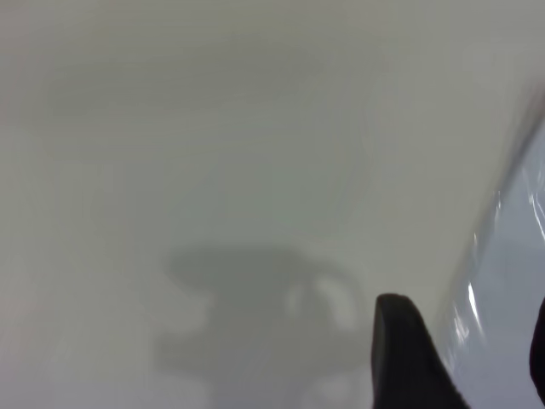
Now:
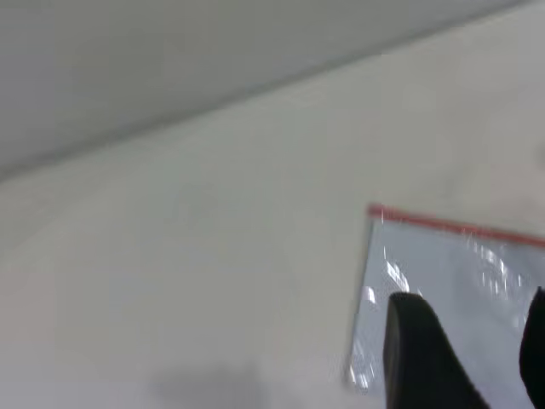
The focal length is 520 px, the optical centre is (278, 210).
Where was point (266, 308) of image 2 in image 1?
[391, 165]
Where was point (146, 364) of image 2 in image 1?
[188, 191]
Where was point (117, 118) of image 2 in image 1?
out of view
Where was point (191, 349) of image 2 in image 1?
[259, 191]
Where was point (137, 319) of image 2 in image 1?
[192, 122]
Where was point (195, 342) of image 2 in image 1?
[268, 183]
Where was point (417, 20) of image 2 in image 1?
out of view
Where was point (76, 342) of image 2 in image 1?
[94, 127]
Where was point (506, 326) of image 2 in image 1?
out of view
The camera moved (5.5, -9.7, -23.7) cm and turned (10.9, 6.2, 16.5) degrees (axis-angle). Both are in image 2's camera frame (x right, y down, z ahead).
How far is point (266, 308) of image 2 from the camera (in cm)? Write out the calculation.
Match in image 1: (391, 165)
Lens distortion: small
With the camera's turn undone = (391, 165) rotated by (-10.9, -6.2, -16.5) degrees = (331, 241)
Disparity in y = 241 - 308 = -67 px
Pixels from centre = 241 - 210 = 31 px
Depth = (focal length * move down - pixels from centre * move ahead) / disparity = (520 * (-9.7) - 31 * (-23.7)) / (-67) = (-5044 - (-734.7)) / (-67) = -4309.3 / (-67) = 64.3 cm
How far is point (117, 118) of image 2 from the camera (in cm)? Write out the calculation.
Match in image 1: out of view, so can't triangulate
Depth: about 66.4 cm
